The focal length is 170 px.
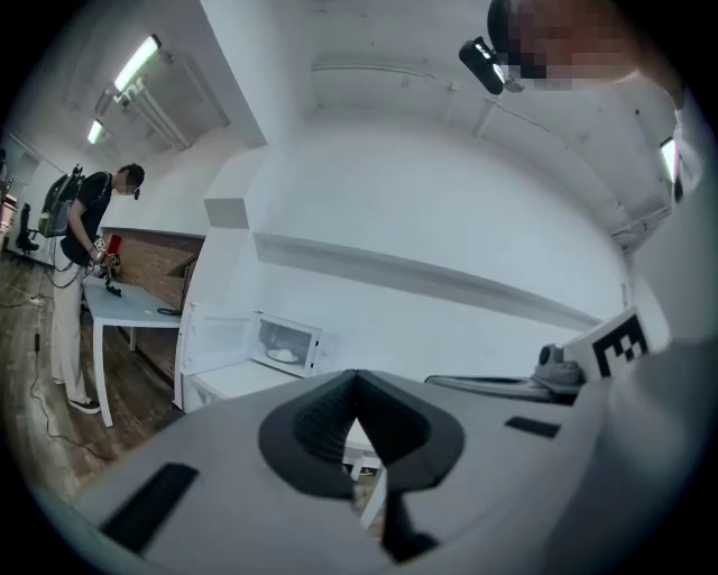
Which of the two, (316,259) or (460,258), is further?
(316,259)

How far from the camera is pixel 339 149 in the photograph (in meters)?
1.12

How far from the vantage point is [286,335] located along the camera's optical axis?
96.4cm

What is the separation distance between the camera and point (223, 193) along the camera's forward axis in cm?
86.2

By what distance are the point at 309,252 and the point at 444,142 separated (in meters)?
1.53

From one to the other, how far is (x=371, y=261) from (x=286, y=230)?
0.58m

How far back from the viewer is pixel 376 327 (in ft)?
3.33

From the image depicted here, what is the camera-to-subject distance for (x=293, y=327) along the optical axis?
0.74 m

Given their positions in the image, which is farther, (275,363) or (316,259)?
(316,259)

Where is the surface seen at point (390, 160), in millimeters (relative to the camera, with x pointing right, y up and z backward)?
(239, 949, -1087)

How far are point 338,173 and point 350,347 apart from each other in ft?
3.87

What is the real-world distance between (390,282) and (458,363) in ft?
2.27

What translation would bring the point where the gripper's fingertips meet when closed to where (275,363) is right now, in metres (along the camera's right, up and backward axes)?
(-0.407, -0.313, -0.610)

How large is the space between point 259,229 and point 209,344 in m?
0.79

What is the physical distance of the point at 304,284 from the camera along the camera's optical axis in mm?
1078

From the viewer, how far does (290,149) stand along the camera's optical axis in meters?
1.13

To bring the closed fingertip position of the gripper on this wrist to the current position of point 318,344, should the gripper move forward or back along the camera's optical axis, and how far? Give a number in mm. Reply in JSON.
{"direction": "forward", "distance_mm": 613}

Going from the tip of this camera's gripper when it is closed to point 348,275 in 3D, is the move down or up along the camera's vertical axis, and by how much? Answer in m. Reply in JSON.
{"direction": "up", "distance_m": 0.123}

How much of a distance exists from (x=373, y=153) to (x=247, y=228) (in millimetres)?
1071

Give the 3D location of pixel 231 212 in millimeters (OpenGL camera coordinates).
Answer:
(-840, 487, -912)

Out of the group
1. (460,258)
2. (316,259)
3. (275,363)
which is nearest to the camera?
(275,363)

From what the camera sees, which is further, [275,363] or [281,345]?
[281,345]

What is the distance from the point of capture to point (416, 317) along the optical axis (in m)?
1.02

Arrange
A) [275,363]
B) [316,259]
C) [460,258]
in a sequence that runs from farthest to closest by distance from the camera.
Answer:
[316,259], [460,258], [275,363]

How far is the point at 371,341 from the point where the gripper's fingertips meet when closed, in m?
0.94

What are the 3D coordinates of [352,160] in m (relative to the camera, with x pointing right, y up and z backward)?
(-0.046, 0.945, -1.093)

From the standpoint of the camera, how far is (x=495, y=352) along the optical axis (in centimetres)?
95.0
